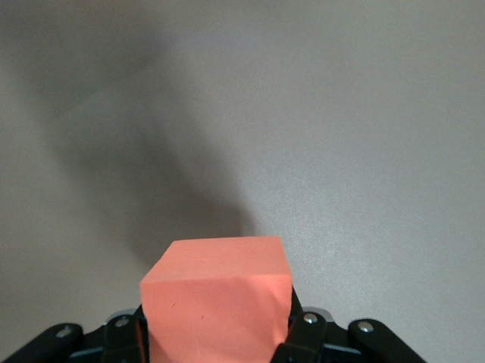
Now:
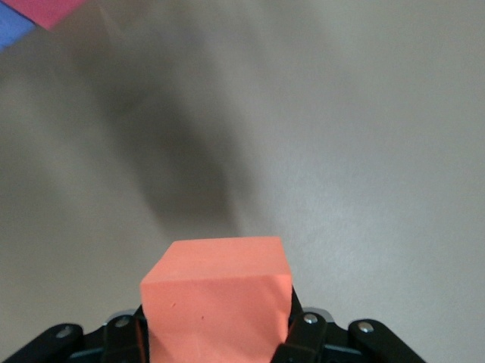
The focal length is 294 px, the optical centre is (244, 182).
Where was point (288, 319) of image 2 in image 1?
on the gripper
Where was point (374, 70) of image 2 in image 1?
[448, 13]
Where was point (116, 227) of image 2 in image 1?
[130, 219]
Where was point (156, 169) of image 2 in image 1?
[182, 142]
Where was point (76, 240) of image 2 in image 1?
[77, 239]
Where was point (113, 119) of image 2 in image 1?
[124, 79]
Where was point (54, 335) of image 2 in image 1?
on the gripper
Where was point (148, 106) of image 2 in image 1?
[171, 61]
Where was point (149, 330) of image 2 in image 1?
on the gripper
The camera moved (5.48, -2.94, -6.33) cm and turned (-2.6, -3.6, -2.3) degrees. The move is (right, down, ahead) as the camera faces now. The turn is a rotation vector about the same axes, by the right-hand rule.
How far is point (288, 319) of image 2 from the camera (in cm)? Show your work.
Same point in image 1: it moves with the camera, so can't triangulate
Depth by eye ~ 11.8 cm
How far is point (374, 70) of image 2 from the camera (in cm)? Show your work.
Same point in image 1: (448, 13)
Lens distortion: small
Without the rotation = (448, 13) rotated by (2.6, 3.6, 2.3) degrees = (491, -5)
Shift in x = 491 - 374 = 117 px
Pixels from centre = 491 - 244 = 247 px
Depth = (focal length * move right - pixels from centre * move ahead) / shift = (294 * 5.48 - 247 * (-6.33)) / 117 = (1611.12 - (-1563.51)) / 117 = 3174.63 / 117 = 27.1 cm
